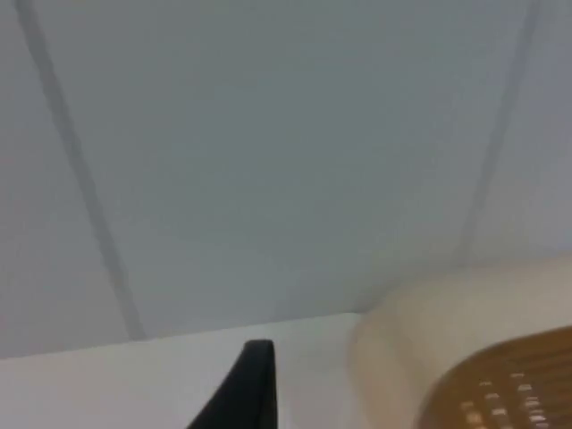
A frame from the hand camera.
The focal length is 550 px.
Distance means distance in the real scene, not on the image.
Could you work out the distance between point (24, 248) and point (103, 281)? Tell me briefly.
The distance is about 8.6 centimeters.

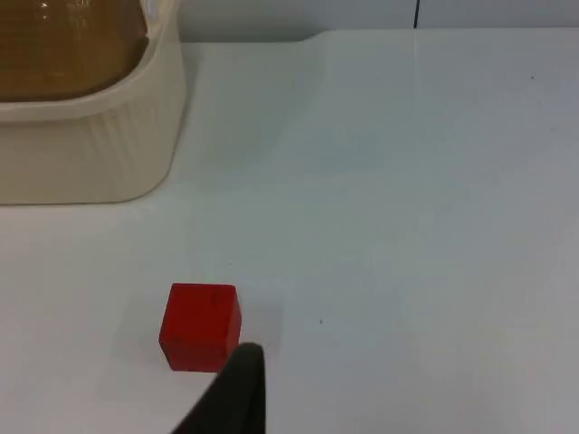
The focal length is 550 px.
Could you work out the distance between point (424, 194) and point (25, 327)? Tell me briefly.
The distance is about 38.0 centimeters.

